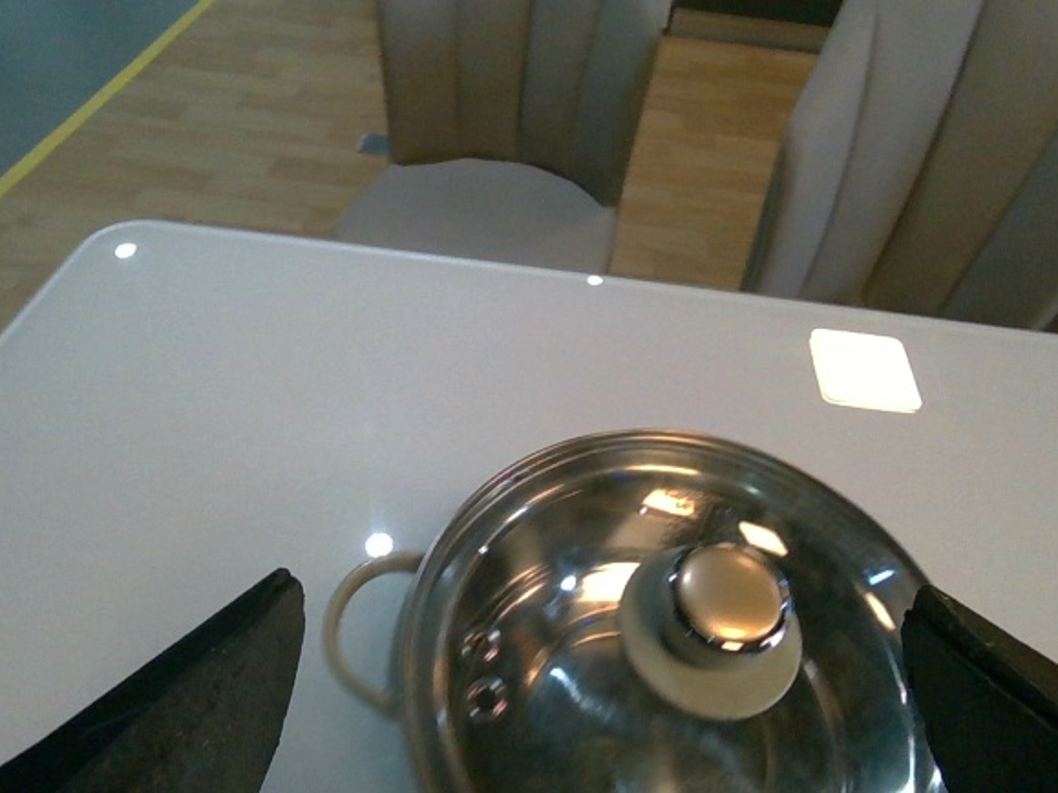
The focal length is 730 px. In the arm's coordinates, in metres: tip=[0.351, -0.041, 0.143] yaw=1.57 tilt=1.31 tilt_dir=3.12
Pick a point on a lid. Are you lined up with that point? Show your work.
Lid: pixel (655, 676)
Going straight down, the gripper lands: below the image
Gap right in the image: about 0.051 m
Gap up in the image: about 0.072 m
Image right, in the arm's axes = (cos(yaw), sin(yaw)) = (cos(1.57), sin(1.57)) = (0.001, 1.000)
Image up, in the arm's axes = (-sin(yaw), cos(yaw)) = (-1.000, 0.001)
Move = gap right * image right + gap up * image up = 0.051 * (0.001, 1.000) + 0.072 * (-1.000, 0.001) = (-0.072, 0.051) m
New position = tip + move = (0.351, -0.041) + (-0.072, 0.051) = (0.279, 0.010) m
Length of the move = sqrt((-0.072)^2 + 0.051^2) = 0.088 m
Lined up (within 0.02 m)? 0.088 >= 0.02, so no
